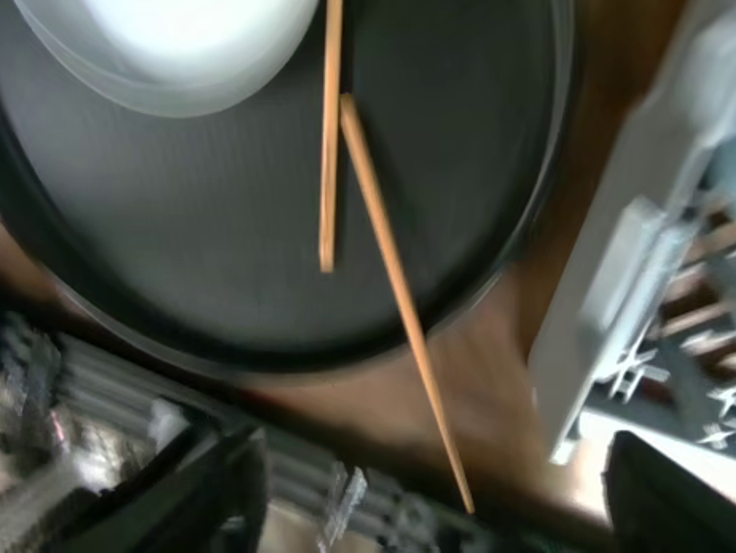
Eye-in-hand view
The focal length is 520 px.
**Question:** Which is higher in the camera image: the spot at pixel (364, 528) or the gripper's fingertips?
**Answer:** The gripper's fingertips.

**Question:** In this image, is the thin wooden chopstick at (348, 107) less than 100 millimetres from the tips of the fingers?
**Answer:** No.

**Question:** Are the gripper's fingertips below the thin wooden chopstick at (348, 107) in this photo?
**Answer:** Yes.

